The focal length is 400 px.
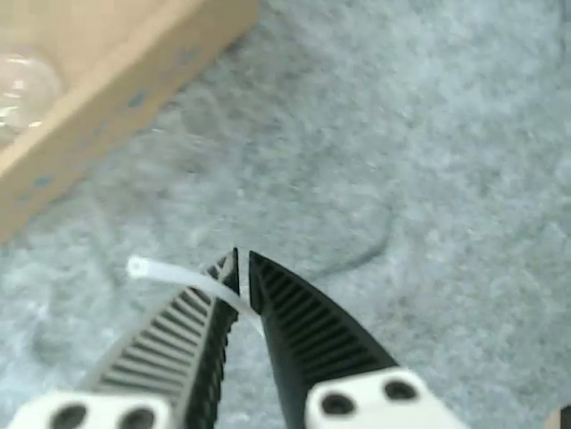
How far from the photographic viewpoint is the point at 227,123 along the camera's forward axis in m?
0.21

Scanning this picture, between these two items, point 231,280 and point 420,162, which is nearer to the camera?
point 231,280

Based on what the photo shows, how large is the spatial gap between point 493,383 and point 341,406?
0.17m

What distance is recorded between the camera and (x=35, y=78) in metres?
0.20

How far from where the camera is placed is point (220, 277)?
119 mm

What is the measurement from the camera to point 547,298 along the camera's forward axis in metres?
0.21

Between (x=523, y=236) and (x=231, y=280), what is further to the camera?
(x=523, y=236)

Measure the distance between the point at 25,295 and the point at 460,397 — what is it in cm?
22.8

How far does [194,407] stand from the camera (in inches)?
3.12

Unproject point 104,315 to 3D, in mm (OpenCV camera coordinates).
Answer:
(-92, 51, 206)

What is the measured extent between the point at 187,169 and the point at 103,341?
0.320ft

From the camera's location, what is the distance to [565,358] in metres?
0.21

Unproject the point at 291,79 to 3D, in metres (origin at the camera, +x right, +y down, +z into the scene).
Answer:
(0.003, -0.072, 0.212)

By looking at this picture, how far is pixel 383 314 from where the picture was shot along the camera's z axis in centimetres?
20.6

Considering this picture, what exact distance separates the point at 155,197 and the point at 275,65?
0.09m

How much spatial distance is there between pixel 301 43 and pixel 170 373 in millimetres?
182

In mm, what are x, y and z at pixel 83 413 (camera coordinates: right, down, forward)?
(-36, 35, 71)

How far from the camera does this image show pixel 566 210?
0.687 feet

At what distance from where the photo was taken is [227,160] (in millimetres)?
210

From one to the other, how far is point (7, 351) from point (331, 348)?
7.62 inches
